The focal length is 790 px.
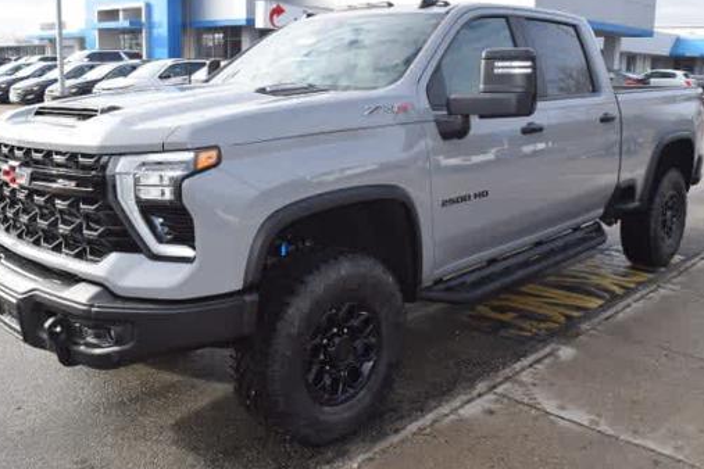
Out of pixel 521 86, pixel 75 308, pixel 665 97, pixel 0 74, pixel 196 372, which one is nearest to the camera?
pixel 75 308

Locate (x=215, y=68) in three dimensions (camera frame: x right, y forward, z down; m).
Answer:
(-0.92, 5.27, -1.12)

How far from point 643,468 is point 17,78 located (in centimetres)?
2664

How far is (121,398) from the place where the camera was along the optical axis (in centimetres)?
399

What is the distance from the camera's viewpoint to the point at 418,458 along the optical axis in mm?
3368

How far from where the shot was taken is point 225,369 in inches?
173

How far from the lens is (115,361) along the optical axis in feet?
9.45

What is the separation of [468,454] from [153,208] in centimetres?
170

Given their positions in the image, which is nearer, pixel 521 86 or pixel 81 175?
pixel 81 175

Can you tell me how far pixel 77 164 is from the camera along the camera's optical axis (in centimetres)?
300

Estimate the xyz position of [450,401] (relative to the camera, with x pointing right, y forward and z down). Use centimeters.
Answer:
(49, 396, 83)

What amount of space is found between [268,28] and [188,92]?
3191 centimetres

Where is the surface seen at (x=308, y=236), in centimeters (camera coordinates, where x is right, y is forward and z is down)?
(-20, 358, 1)

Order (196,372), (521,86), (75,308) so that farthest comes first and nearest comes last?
1. (196,372)
2. (521,86)
3. (75,308)

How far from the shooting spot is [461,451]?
344 cm

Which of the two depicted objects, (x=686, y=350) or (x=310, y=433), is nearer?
(x=310, y=433)

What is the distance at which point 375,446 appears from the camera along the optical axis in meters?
3.49

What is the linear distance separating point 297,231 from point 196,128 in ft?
2.51

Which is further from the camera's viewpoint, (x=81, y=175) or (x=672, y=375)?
(x=672, y=375)

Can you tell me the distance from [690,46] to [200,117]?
6468 cm

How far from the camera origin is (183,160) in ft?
9.39

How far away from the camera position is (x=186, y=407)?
391cm

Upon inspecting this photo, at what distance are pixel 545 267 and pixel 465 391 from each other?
3.59 ft
